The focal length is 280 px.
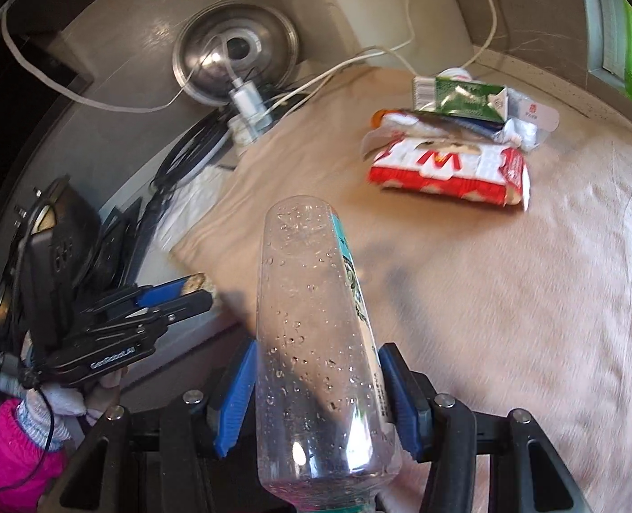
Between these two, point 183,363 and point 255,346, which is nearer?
point 255,346

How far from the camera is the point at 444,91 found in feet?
0.774

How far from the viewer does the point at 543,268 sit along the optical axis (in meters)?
0.162

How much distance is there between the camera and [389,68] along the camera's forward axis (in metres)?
0.396

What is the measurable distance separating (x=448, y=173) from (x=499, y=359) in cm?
15.7

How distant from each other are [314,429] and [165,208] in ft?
1.713

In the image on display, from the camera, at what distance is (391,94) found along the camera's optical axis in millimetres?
404

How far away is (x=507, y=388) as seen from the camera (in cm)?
13.1

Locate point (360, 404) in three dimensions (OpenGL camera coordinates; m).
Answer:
(0.015, -0.047, -0.079)

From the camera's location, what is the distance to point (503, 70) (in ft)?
1.221

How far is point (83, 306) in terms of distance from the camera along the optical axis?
7.16 inches

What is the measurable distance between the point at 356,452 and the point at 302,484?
19 millimetres

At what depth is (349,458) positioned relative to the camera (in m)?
0.065

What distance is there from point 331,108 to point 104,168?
0.639m

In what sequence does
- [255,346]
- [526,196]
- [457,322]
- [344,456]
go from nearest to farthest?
[344,456] < [255,346] < [457,322] < [526,196]

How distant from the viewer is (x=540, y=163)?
0.222m

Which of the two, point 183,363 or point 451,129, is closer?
point 451,129

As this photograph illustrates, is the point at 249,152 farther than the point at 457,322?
Yes

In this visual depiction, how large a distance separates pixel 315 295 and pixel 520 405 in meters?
0.152

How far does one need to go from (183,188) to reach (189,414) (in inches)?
20.48

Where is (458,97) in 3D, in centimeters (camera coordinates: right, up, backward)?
(15.1, 17.2, -23.0)

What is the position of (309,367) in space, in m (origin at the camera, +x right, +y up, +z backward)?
(-0.002, -0.038, -0.090)

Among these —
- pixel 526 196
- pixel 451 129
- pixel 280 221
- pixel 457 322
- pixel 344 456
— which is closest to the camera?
pixel 344 456
